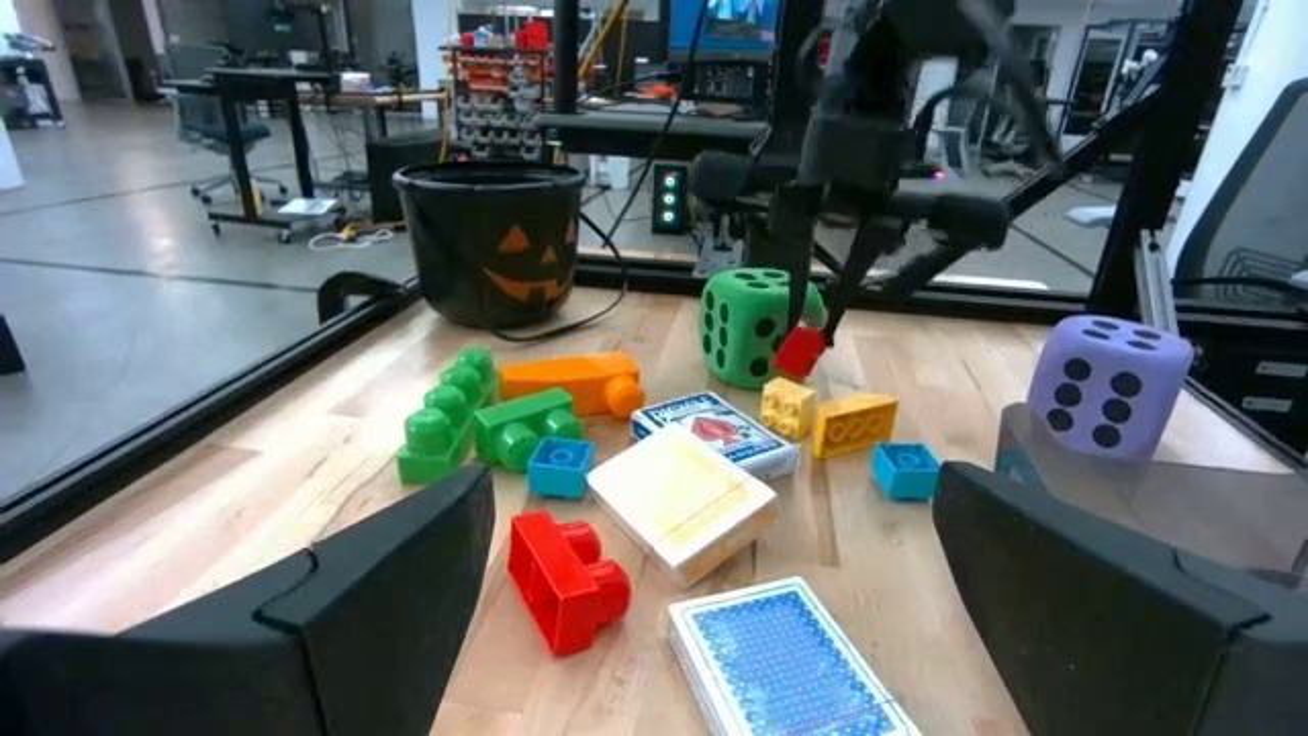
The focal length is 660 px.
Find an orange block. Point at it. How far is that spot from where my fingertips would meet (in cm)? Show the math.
Where the fingertips would meet: pixel (721, 489), depth ≈ 11.0 cm
Orange block: pixel (597, 377), depth ≈ 47.9 cm
Ahead = object depth − fingertip depth = 47.9 − 11.0 = 36.9 cm
Right of the fingertips ≈ -5.5 cm
Down from the fingertips ≈ -1.7 cm
Total distance = √(ahead² + right² + down²) = √(36.9² + (-5.5)² + (-1.7)²) = 37.3 cm
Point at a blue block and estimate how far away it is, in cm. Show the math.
Location: (561, 458)
Edge pixels: (530, 464), (587, 471)
Size in pixels = √((587 − 530)² + (471 − 464)²) = 57 px
Real size ≈ 3.3 cm
Distance = focal length × real size ÷ size in pixels = 660 × 3.3 ÷ 57 = 38.2 cm
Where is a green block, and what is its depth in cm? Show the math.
Location: (534, 418)
Edge pixels: (477, 447), (577, 418)
Size in pixels = √((577 − 477)² + (447 − 418)²) = 104 px
Real size ≈ 6.5 cm
Distance = focal length × real size ÷ size in pixels = 660 × 6.5 ÷ 104 = 41.2 cm
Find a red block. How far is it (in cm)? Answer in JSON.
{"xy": [575, 585], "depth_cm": 28.5}
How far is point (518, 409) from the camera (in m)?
0.427
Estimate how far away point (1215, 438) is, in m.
0.494
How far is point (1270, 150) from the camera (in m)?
1.562
